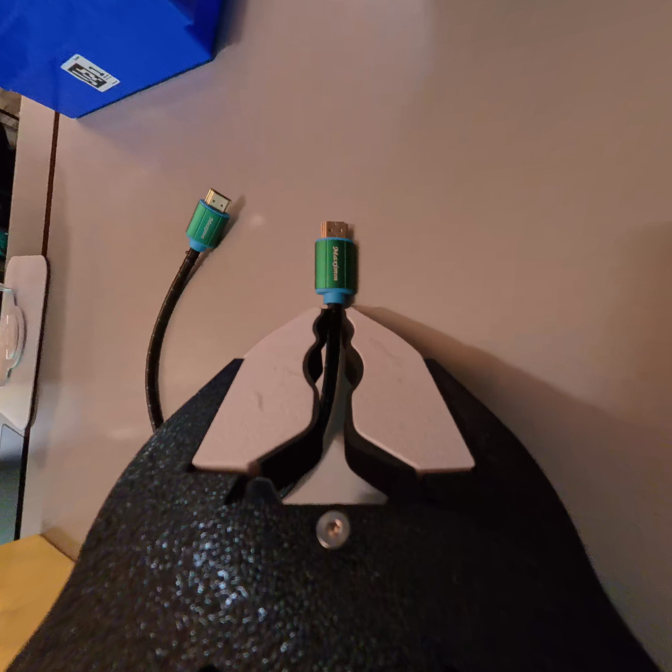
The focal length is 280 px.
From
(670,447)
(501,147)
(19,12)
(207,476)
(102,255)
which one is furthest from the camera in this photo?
(102,255)

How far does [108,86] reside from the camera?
26.4 centimetres

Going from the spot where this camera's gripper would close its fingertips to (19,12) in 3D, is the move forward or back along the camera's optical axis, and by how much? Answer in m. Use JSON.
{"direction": "forward", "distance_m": 0.052}

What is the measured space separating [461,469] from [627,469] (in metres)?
0.075

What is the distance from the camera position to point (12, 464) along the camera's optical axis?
381 mm

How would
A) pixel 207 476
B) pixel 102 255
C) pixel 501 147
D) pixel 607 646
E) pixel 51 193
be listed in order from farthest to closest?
1. pixel 51 193
2. pixel 102 255
3. pixel 501 147
4. pixel 207 476
5. pixel 607 646

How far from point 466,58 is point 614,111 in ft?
0.212

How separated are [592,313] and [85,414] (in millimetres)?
400

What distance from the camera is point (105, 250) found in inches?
11.21

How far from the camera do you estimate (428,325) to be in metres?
0.126

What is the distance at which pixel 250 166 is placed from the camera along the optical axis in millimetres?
189

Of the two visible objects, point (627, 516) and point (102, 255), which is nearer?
point (627, 516)

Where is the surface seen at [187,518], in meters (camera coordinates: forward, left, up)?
(0.054, 0.028, -0.035)

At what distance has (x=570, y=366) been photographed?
101 millimetres

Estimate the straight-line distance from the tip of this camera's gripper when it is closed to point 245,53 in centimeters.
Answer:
20.4

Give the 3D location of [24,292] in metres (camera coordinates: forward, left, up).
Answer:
(0.384, 0.424, 0.059)

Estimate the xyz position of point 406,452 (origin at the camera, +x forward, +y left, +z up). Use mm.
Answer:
(66, -17, -27)

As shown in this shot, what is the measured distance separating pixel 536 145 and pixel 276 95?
0.157m

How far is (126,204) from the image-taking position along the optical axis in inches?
10.56

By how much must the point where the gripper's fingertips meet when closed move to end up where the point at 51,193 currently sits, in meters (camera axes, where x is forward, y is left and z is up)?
(0.234, 0.380, 0.180)

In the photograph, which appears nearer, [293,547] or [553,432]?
[293,547]

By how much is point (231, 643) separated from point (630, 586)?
127 mm

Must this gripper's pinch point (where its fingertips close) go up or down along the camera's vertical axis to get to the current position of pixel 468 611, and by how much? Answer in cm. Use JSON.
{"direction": "down", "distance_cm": 5.0}

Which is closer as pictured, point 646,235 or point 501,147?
point 646,235

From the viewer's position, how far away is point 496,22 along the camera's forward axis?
11.9 centimetres

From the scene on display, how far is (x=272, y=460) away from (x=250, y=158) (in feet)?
0.648

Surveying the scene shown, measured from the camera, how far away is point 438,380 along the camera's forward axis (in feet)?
0.282
